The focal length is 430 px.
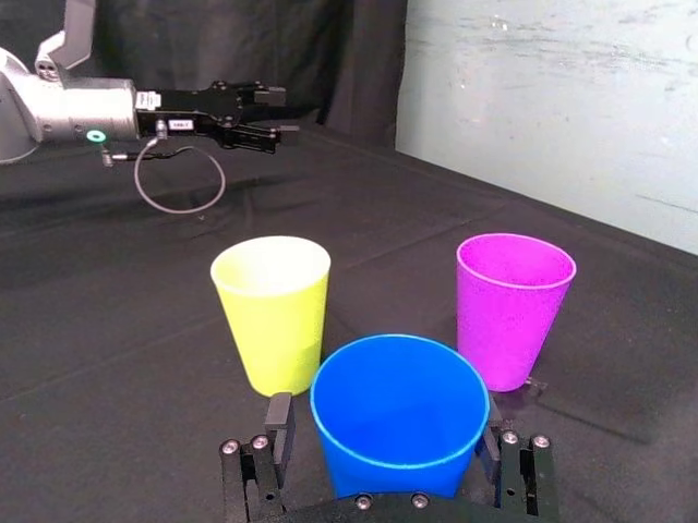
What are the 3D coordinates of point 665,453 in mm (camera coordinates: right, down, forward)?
(165, 98, 225)

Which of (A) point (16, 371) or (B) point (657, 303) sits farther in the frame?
(B) point (657, 303)

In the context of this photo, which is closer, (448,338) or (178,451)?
(178,451)

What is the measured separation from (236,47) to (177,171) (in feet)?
1.077

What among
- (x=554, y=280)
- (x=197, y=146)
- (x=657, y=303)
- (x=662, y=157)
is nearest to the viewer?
(x=554, y=280)

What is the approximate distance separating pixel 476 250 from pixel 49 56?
1.195 ft

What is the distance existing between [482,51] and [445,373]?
821 millimetres

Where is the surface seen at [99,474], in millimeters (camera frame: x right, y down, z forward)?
(-128, 104, 214)

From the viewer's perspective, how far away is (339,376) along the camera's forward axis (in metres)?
0.183

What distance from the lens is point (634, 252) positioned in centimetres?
41.1

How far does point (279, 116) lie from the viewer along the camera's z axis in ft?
2.971

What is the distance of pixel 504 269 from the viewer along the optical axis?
276 mm

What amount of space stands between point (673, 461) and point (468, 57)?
0.825 meters

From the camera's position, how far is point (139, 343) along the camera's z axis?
0.301 metres

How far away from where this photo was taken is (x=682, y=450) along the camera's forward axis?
8.94 inches

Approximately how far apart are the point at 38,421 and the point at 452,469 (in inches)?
9.18

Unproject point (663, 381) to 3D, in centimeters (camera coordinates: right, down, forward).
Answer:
(19.6, 7.2, 26.9)

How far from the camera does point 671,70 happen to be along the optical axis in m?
0.589

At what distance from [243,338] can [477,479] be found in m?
0.140

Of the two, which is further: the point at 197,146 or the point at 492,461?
the point at 197,146

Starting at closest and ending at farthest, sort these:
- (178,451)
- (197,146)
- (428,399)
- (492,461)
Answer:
(492,461)
(428,399)
(178,451)
(197,146)

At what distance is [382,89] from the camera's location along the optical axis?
3.057 ft

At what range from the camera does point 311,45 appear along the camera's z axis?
0.851 m
